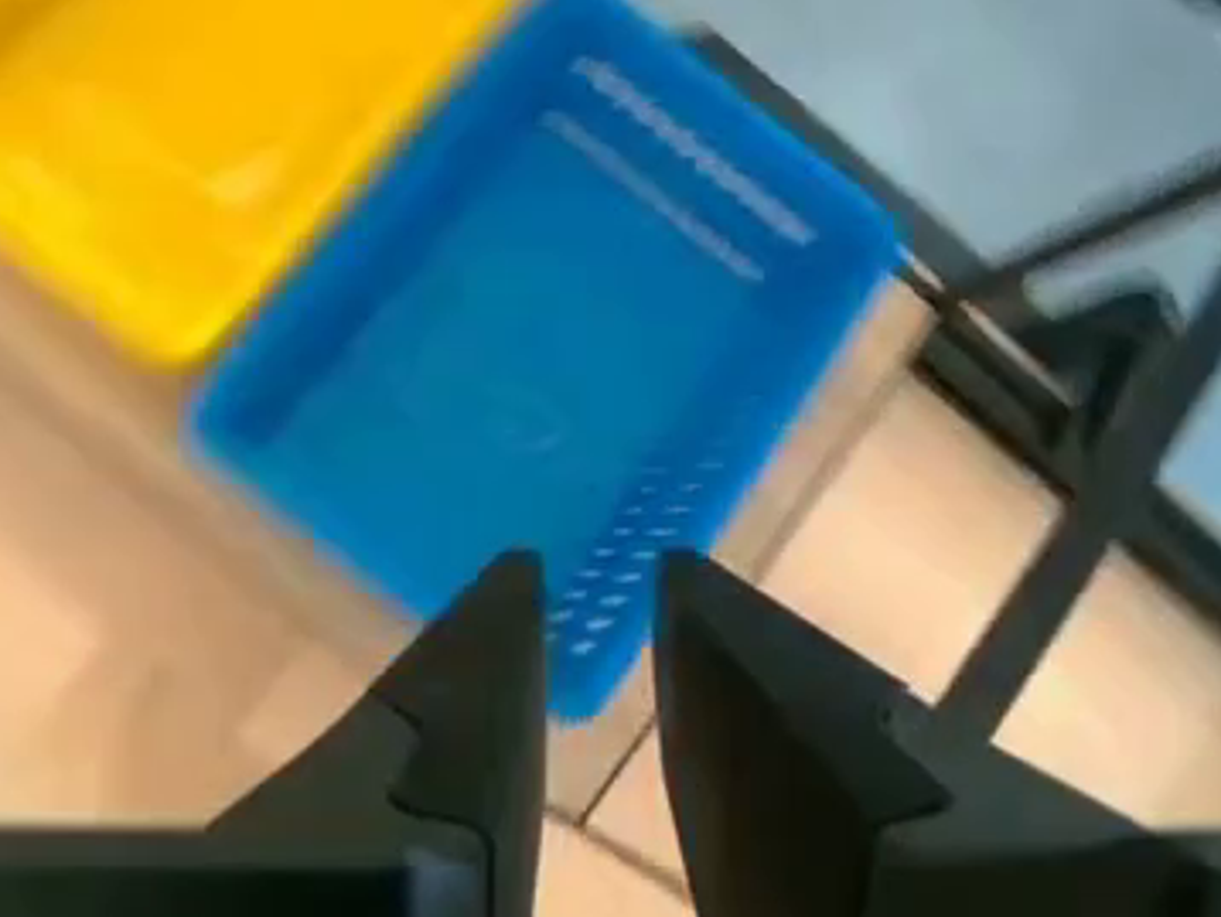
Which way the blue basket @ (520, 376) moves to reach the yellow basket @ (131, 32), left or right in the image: left.
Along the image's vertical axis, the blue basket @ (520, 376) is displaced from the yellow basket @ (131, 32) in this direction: down.
